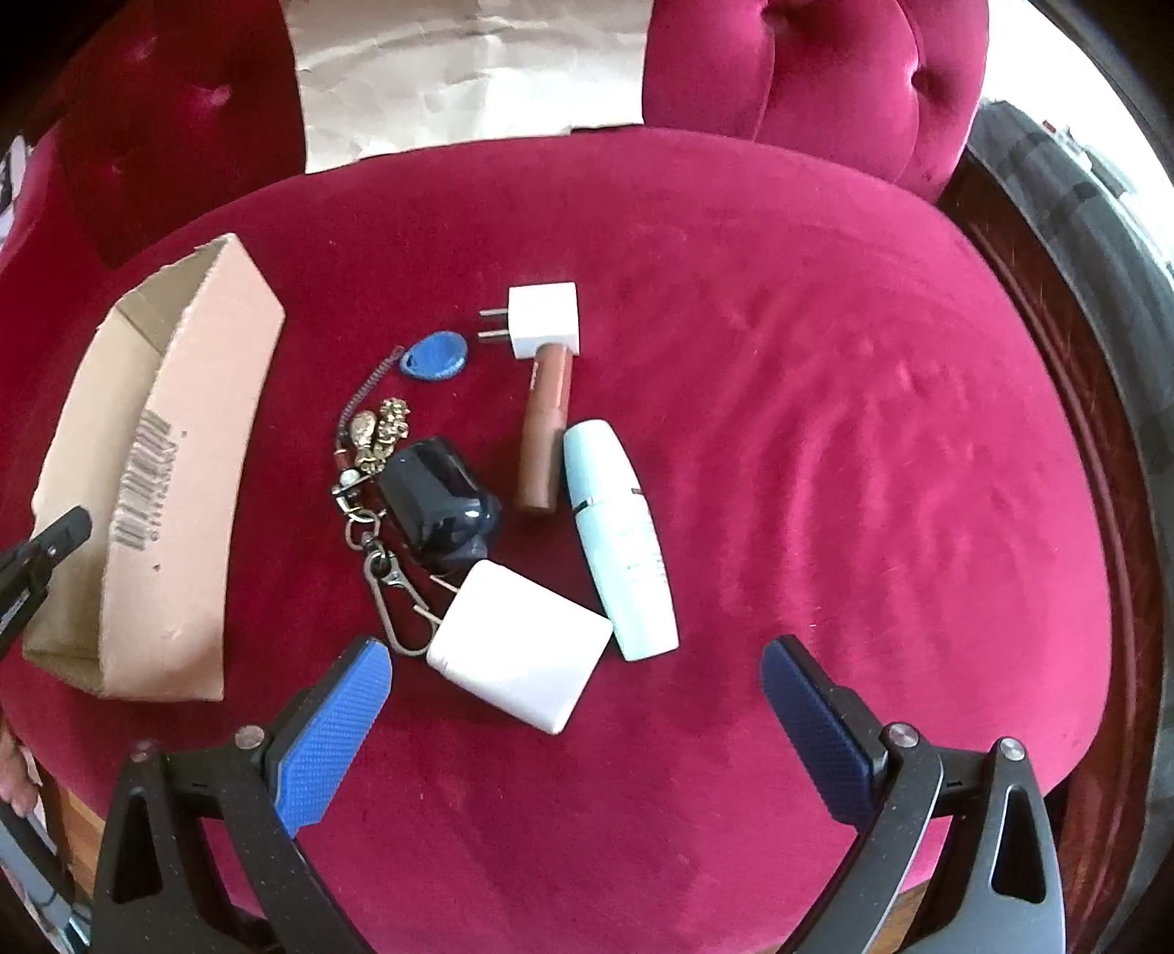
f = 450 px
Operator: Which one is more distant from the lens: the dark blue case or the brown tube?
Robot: brown tube
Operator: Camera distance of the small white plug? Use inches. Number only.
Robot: 7.0
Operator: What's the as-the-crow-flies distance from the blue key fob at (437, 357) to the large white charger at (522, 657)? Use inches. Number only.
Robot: 5.5
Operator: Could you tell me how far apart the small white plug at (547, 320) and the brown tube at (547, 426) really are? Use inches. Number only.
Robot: 1.9
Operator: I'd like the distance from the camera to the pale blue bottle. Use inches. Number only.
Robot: 6.1
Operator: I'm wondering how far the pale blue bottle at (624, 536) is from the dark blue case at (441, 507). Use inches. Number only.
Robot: 2.5
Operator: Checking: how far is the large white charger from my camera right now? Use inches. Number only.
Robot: 5.4
